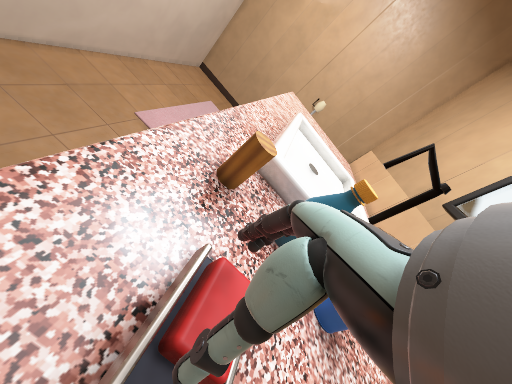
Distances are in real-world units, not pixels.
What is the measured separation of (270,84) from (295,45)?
1.644 feet

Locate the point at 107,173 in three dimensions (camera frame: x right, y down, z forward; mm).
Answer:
(-142, -18, 192)

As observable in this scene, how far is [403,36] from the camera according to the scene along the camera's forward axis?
2108 mm

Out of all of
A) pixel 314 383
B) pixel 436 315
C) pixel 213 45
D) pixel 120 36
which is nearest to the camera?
pixel 436 315

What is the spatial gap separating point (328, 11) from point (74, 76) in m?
2.462

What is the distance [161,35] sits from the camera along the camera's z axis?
6.042 feet

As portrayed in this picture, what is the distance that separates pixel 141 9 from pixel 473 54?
3.104 metres

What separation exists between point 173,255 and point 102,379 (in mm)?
92

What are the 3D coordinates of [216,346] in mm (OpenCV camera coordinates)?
(-17, 65, 85)

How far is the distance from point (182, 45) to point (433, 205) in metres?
2.722

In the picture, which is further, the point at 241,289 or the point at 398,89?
the point at 398,89

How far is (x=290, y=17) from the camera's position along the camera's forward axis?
2.284 metres

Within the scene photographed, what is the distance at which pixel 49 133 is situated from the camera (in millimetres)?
978

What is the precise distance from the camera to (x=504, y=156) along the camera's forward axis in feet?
4.098

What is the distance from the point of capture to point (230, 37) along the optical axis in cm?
253.0

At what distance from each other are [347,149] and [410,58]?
1121mm

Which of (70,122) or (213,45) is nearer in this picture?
(70,122)

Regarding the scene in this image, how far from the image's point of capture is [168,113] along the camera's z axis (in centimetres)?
171.1

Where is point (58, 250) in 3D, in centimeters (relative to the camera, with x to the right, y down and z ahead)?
(-13.7, 4.0, 13.9)

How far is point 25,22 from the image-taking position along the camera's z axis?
1076 millimetres

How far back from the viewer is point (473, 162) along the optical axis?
137.7 centimetres

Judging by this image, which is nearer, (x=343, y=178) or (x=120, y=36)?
(x=343, y=178)

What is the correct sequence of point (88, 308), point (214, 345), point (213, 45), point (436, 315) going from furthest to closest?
point (213, 45), point (88, 308), point (214, 345), point (436, 315)
